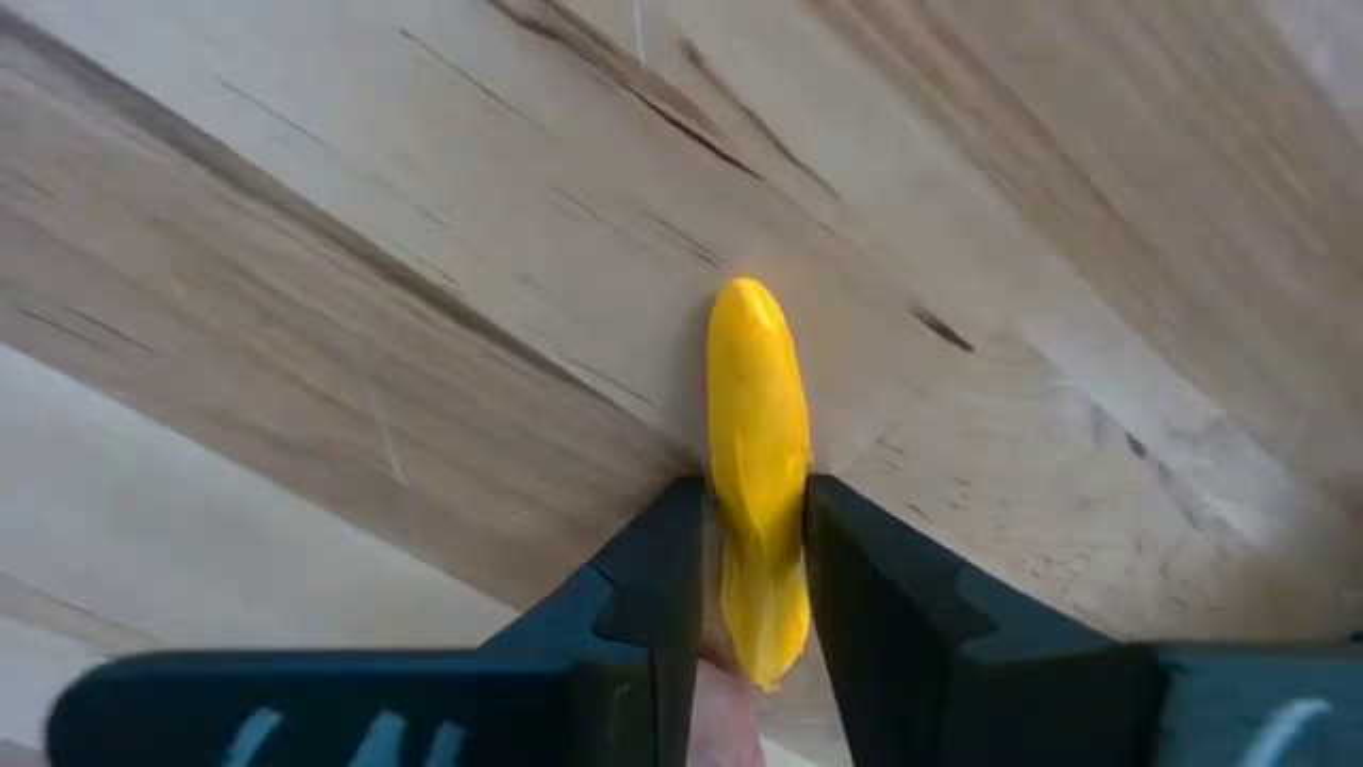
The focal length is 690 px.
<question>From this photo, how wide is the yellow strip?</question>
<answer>1.4 centimetres</answer>
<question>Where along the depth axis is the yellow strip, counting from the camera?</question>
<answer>9.9 centimetres</answer>
